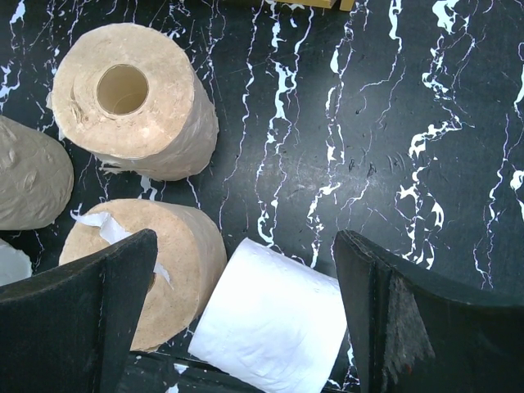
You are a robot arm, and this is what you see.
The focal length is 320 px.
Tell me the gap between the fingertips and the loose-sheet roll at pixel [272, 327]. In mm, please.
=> approx. 111 millimetres
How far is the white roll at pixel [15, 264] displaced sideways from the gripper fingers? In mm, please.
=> left by 234 millimetres
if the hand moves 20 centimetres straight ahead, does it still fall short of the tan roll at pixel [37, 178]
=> no
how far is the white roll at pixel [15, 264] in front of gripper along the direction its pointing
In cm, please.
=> approx. 7.3 centimetres
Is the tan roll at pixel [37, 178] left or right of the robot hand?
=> left
